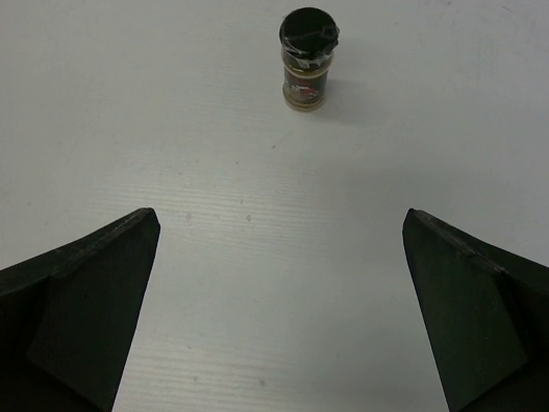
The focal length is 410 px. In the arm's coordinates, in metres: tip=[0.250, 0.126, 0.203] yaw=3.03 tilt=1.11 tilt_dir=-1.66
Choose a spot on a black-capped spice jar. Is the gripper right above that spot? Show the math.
Black-capped spice jar: pixel (309, 31)
Where the gripper would land: (291, 247)
Error right in the picture ≈ 0.016 m
Error up in the picture ≈ 0.139 m
Picture right, in the arm's axes = (cos(yaw), sin(yaw)) = (cos(3.03), sin(3.03)) = (-0.994, 0.111)
Picture up, in the arm's axes = (-sin(yaw), cos(yaw)) = (-0.111, -0.994)
Move = error right × picture right + error up × picture up = 0.016 × (-0.994, 0.111) + 0.139 × (-0.111, -0.994) = (-0.031, -0.136) m
Goal = tip + move = (0.250, 0.126) + (-0.031, -0.136) = (0.219, -0.010) m
Length of the move = √((-0.031)² + (-0.136)²) = 0.139 m
Lined up (within 0.02 m)? 0.139 ≥ 0.02, so no
